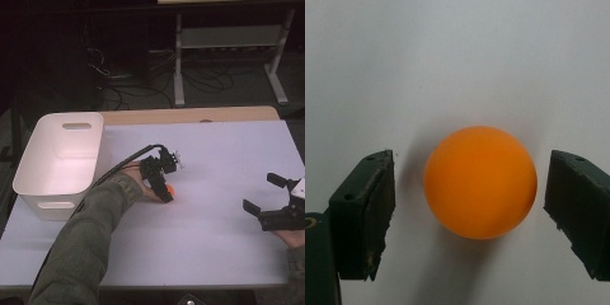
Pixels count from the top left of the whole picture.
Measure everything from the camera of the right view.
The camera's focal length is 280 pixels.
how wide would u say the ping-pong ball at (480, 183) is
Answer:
About 3.9 centimetres.
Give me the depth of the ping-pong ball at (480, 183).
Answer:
Looks like 8.8 centimetres.
